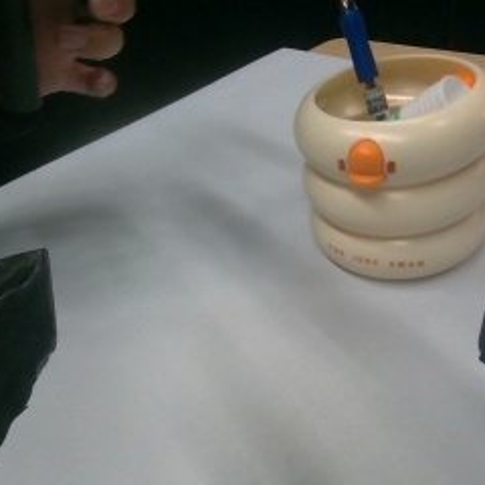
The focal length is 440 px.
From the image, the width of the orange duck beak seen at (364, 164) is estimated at 0.018 metres.
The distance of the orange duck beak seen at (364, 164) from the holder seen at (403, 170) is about 0.017 metres.
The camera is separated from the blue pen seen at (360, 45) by 0.231 metres.
